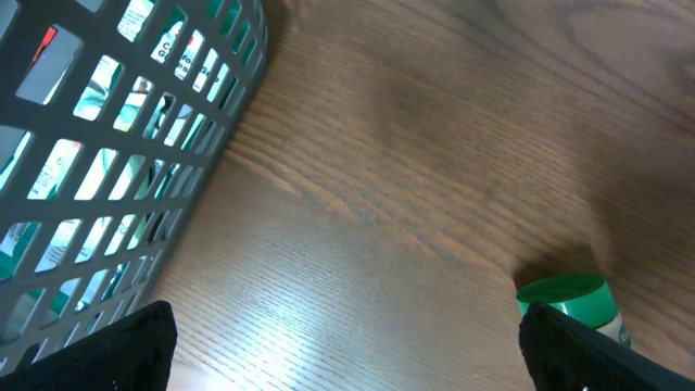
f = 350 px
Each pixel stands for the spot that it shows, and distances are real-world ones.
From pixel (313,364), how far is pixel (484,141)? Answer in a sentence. It's about 25.8 centimeters.
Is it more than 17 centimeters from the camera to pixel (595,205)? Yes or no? Yes
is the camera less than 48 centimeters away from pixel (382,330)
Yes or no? Yes
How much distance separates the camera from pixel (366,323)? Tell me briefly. 32.0 centimeters or so.
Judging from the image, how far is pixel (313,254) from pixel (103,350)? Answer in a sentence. They're about 25.9 centimeters apart.
